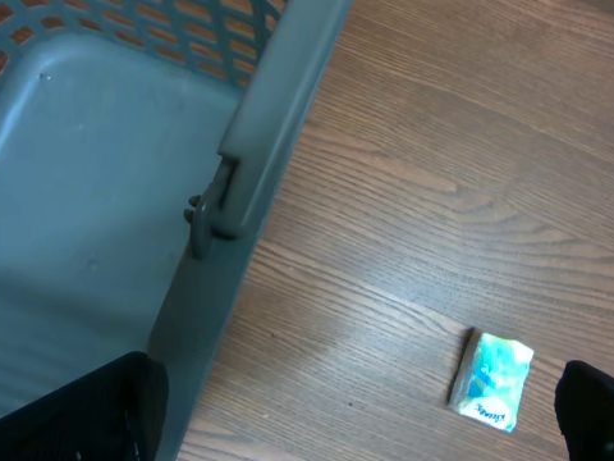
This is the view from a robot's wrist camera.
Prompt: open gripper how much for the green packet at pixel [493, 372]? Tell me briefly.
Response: Close to 5.4 centimeters.

